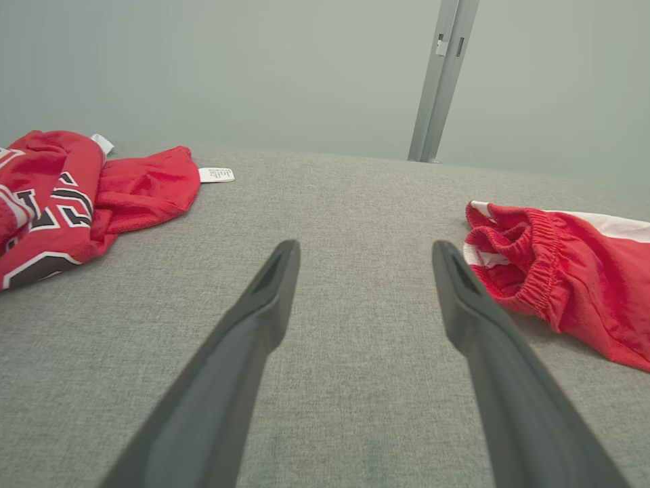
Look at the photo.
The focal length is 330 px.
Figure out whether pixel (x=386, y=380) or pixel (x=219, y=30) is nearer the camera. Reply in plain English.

Closer: pixel (x=386, y=380)

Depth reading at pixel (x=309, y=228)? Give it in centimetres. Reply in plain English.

I'd say 27.1 cm.

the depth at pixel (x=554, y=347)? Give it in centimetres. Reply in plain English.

Approximately 19.6 cm.

